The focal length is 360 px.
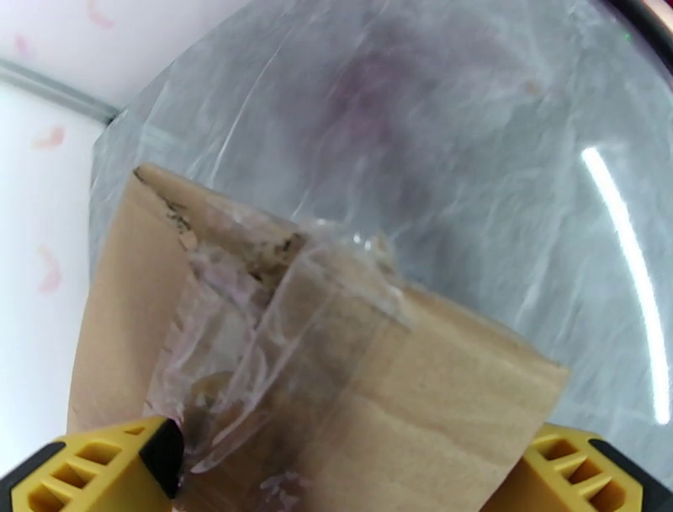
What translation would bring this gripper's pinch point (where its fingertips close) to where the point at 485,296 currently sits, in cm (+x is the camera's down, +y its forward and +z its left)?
(-2.8, 11.6, -9.6)

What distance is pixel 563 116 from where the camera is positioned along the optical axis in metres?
0.188

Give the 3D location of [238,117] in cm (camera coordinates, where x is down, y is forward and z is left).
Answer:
(-14.5, 32.2, 8.9)

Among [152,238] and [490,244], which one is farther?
[490,244]

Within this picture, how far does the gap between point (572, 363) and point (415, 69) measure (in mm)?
242

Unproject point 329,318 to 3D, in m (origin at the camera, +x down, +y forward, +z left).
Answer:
(0.011, 0.068, 0.000)

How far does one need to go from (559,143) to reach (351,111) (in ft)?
0.535

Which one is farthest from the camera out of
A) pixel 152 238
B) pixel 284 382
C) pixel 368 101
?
pixel 368 101

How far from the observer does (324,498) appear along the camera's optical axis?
0.065 metres

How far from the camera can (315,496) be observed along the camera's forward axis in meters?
0.065

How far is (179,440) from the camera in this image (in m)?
0.088

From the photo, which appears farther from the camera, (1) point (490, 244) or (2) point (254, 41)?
(2) point (254, 41)

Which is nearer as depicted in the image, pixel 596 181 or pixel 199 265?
pixel 199 265

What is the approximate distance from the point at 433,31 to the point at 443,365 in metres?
0.287

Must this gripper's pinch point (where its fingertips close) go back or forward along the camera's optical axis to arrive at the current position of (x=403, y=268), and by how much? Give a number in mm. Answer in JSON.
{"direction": "forward", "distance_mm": 142}

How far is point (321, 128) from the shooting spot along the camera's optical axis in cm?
27.5

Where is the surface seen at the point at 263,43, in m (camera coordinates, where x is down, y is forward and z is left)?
(-0.241, 0.325, 0.071)

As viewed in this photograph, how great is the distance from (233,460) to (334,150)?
0.779ft

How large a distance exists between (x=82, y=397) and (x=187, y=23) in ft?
1.767

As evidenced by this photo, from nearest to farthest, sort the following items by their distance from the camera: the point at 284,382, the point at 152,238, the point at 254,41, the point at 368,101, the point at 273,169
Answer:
the point at 284,382 → the point at 152,238 → the point at 368,101 → the point at 273,169 → the point at 254,41

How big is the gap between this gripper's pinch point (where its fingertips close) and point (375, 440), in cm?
3.1

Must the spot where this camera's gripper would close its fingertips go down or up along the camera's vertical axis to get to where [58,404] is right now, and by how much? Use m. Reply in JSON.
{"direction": "down", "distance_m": 0.129}

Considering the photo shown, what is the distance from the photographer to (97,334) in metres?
0.098

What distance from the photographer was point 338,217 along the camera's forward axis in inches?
10.16

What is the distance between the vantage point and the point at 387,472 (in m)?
0.061

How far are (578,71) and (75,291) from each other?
0.617m

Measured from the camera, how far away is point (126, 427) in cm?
7.6
